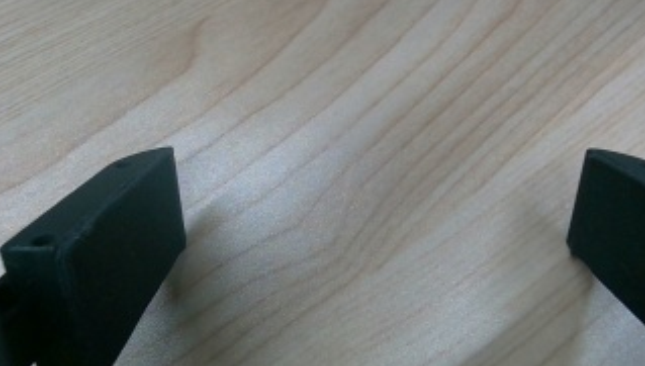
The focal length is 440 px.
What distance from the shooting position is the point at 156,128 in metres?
0.135

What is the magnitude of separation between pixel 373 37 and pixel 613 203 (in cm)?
9.1

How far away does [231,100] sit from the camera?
13.8 centimetres

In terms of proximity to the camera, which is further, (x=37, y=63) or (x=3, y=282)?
(x=37, y=63)

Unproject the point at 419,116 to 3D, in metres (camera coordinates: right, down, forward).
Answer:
(0.030, -0.021, 0.134)

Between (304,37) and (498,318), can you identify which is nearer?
(498,318)

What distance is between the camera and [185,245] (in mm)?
118

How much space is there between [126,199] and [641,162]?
96 mm

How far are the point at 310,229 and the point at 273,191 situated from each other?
0.015 meters

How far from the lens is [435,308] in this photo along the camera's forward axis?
0.112 m

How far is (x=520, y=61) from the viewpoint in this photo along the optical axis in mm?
140

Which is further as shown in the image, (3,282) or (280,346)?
(280,346)

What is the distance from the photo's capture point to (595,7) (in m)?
0.148

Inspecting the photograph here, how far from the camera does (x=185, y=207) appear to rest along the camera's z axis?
124 millimetres

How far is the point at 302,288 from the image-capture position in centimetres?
11.6

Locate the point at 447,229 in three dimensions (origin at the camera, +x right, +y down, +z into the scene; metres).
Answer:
(0.035, 0.013, 0.120)

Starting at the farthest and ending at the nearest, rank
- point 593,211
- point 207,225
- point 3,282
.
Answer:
point 207,225 → point 593,211 → point 3,282

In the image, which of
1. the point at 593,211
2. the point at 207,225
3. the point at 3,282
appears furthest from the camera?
the point at 207,225

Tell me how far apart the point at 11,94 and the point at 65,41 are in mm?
24

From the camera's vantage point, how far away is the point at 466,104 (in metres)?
0.135

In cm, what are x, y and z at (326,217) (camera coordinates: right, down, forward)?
(0.1, 0.9, 12.2)

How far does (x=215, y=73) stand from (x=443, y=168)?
78mm

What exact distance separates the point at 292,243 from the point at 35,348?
0.065 meters
